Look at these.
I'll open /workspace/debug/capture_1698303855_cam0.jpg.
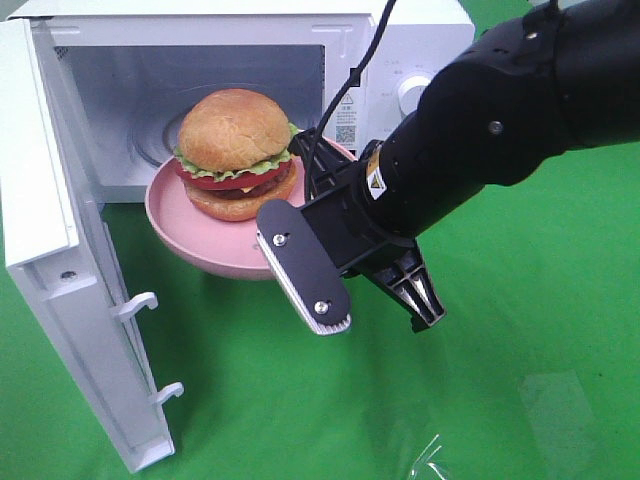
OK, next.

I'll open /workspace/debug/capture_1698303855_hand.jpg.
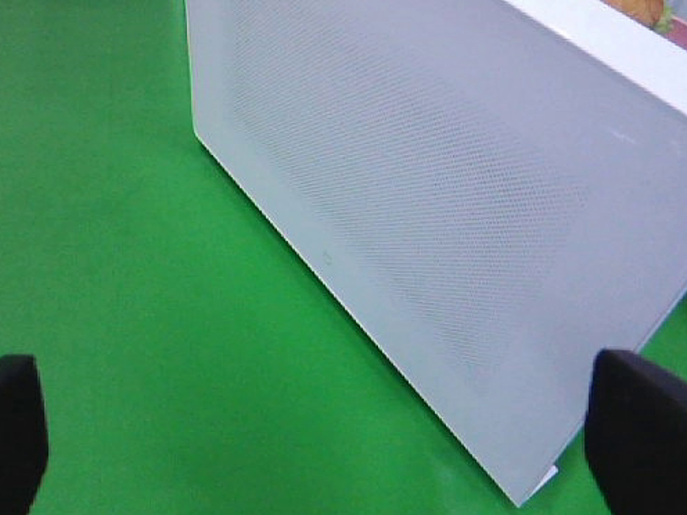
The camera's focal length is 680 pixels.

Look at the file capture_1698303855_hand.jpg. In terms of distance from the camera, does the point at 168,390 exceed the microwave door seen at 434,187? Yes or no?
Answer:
Yes
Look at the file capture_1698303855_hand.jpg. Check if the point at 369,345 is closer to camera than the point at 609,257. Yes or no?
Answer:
No
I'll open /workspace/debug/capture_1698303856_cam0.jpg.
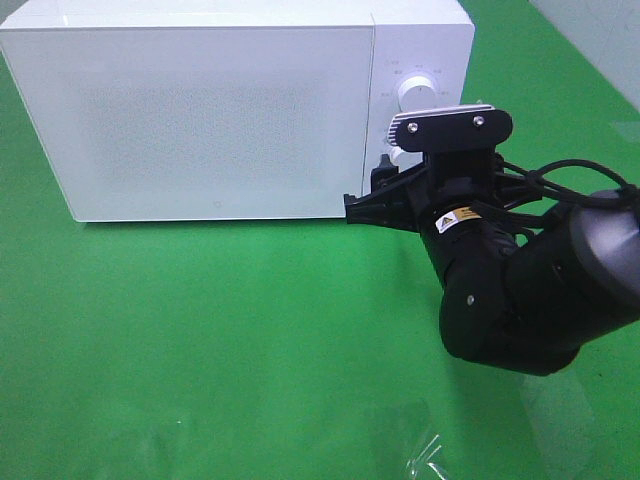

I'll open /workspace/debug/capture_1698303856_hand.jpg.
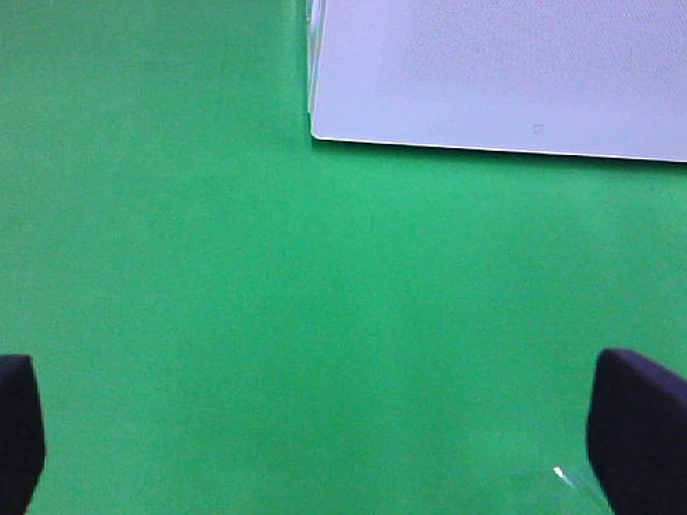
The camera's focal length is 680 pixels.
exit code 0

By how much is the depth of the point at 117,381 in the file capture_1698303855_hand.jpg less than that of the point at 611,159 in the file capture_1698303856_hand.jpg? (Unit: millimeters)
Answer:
122 millimetres
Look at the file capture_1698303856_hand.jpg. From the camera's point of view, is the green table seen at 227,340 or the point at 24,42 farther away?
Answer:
The point at 24,42
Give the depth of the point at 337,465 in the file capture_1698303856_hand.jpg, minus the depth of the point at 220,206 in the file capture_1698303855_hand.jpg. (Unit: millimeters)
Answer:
-130 millimetres
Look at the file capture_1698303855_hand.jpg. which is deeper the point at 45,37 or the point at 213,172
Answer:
The point at 45,37
